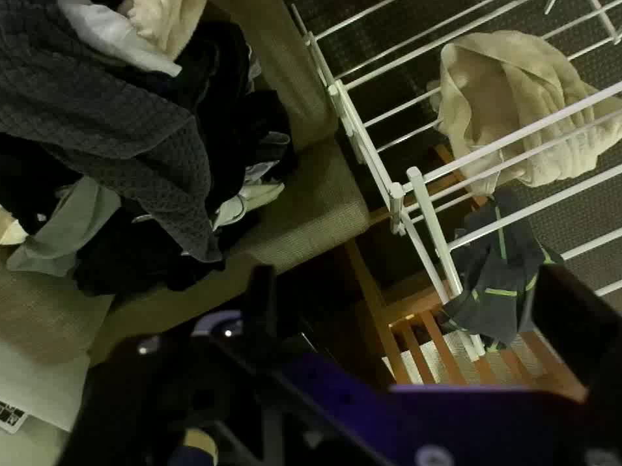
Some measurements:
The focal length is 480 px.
Question: What depth does the camera see the cream cloth at [548, 77] at in meters?
Answer: The cream cloth at [548, 77] sits 0.922 metres from the camera.

Question: Guess how far point [462, 299] is from the lens. (Unit: meters)
Answer: The scene depth at point [462, 299] is 0.663 metres.

Question: is point [82, 243] more distant from the lens than point [414, 263]
Answer yes or no.
Answer: No.

